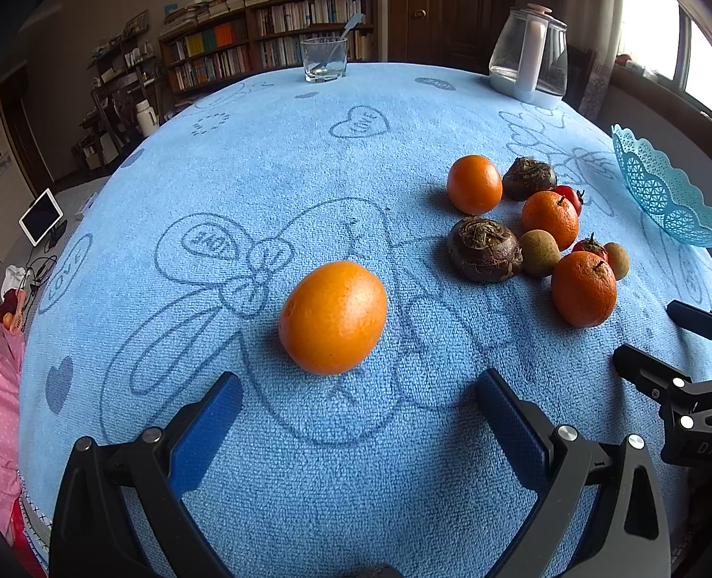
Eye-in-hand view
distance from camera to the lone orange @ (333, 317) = 9.1 centimeters
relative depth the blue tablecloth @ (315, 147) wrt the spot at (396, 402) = 12.0 centimeters
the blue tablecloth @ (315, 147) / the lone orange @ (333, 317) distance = 18.7 centimeters
